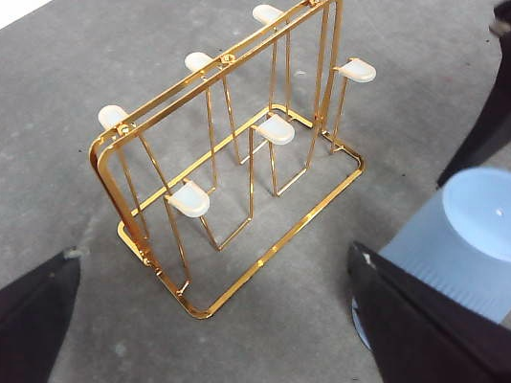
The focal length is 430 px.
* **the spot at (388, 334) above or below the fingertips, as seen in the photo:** below
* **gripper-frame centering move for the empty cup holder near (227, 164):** right 12 mm, then down 101 mm
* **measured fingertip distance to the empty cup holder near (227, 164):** 339 mm
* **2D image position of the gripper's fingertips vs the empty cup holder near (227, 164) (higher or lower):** lower
